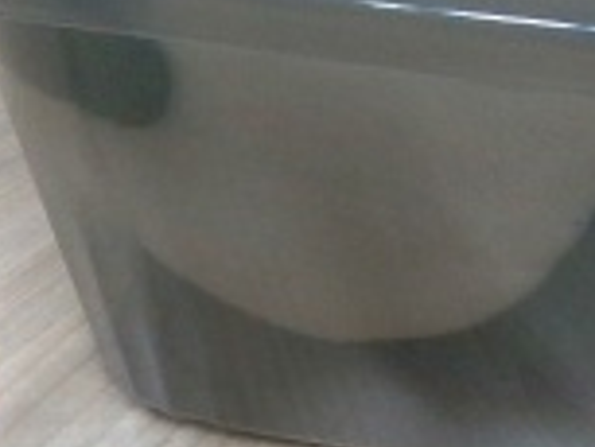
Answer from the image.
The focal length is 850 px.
[request] What is the range offset of point (x=184, y=425) behind point (x=491, y=340)?
[reply] Roughly 3.9 cm.
[request] Which of point (x=71, y=180) and point (x=141, y=359) is the camera farther from?
[reply] Point (x=141, y=359), by depth.
[request] Could you tell me how far apart point (x=491, y=340) and point (x=235, y=95) really are?
[reply] Estimated: 6.7 cm.
[request] What's the distance between point (x=71, y=180) and point (x=204, y=328)?
[reply] 4.0 cm
